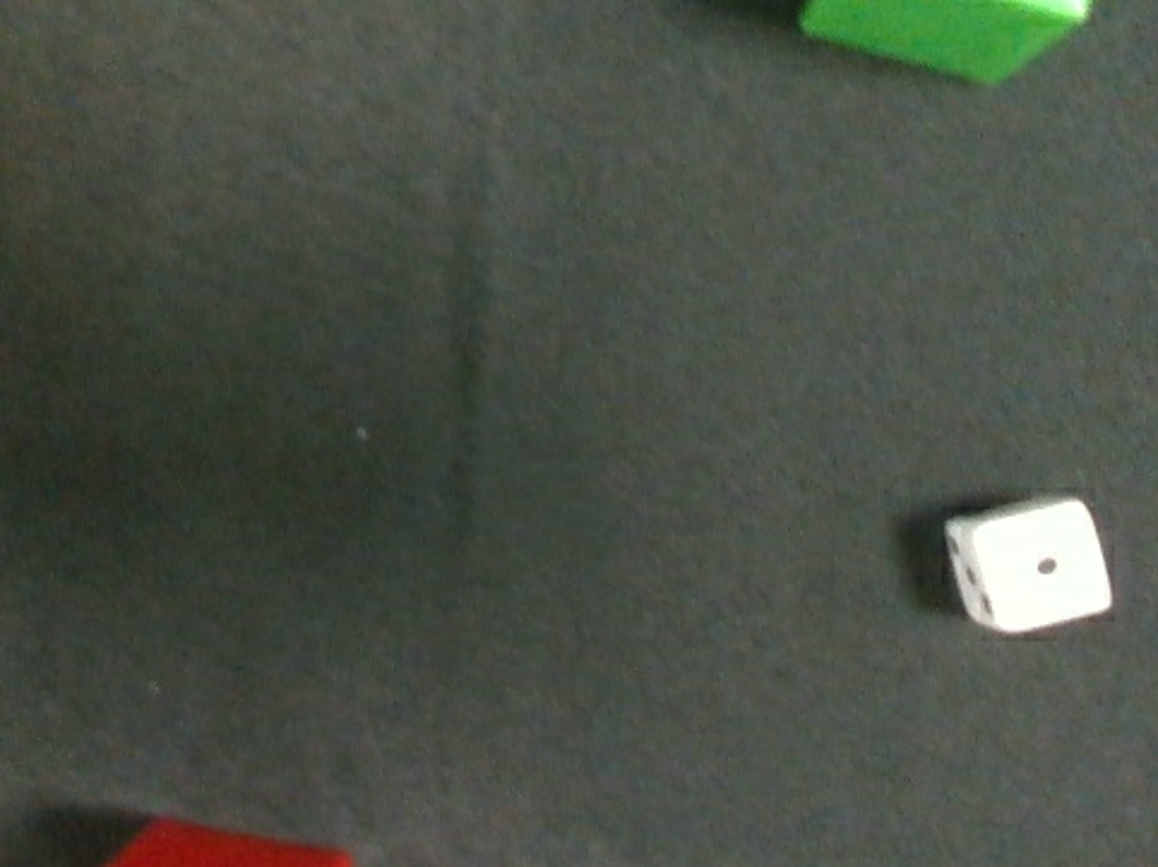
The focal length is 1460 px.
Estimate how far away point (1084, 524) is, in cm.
20.9
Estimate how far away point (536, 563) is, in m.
0.227
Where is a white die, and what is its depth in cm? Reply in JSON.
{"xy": [1031, 570], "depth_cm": 20.9}
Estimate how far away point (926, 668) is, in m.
0.226
